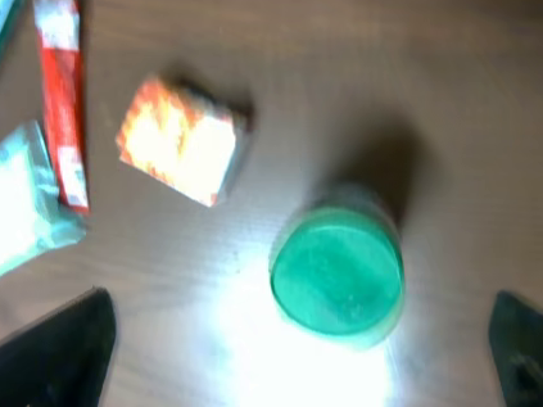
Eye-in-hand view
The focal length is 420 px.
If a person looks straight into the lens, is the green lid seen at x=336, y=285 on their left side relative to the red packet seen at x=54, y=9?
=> Yes
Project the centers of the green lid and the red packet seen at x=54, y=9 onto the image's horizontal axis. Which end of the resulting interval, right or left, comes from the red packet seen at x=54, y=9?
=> Left
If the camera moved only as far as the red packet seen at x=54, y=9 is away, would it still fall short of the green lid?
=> No
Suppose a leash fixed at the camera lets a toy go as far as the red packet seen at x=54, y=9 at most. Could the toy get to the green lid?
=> Yes
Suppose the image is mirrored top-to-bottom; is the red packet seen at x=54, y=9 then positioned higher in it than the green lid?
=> No
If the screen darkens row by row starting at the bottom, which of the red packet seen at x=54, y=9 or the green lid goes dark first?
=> The green lid
